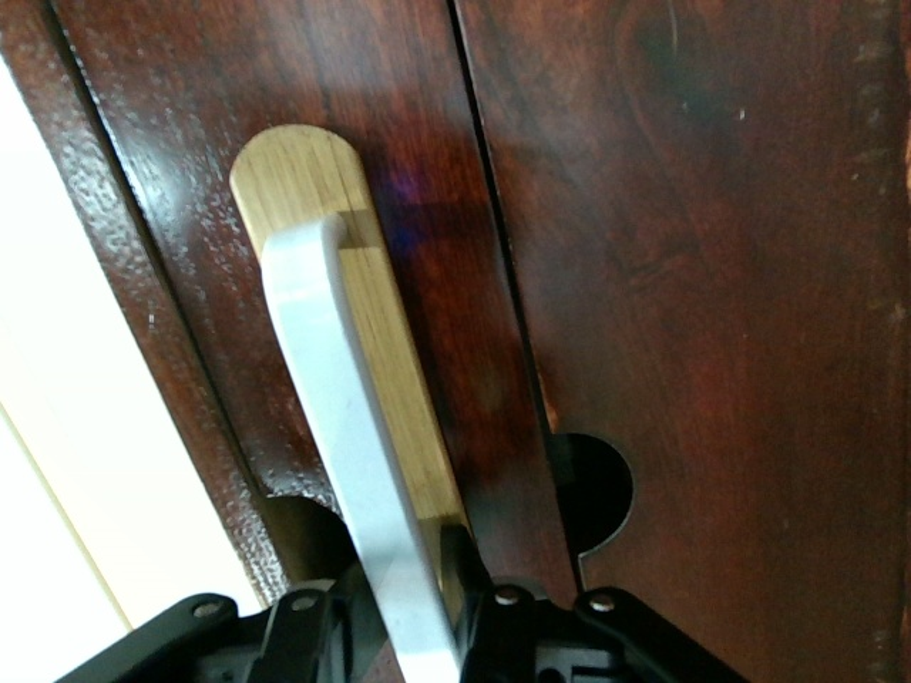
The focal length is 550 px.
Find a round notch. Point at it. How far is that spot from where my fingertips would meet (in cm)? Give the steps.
Where the fingertips would meet: at (418, 526), depth ≈ 16.3 cm
Round notch: at (598, 491), depth ≈ 15.7 cm
Ahead = object depth − fingertip depth = 15.7 − 16.3 = -0.6 cm
Right of the fingertips ≈ 5.2 cm
Down from the fingertips ≈ -1.2 cm
Distance = √(ahead² + right² + down²) = √((-0.6)² + 5.2² + (-1.2)²) = 5.4 cm
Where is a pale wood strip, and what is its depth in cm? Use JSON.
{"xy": [399, 413], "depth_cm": 13.8}
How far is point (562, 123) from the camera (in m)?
0.13
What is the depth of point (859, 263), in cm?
14.0
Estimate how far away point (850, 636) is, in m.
0.18
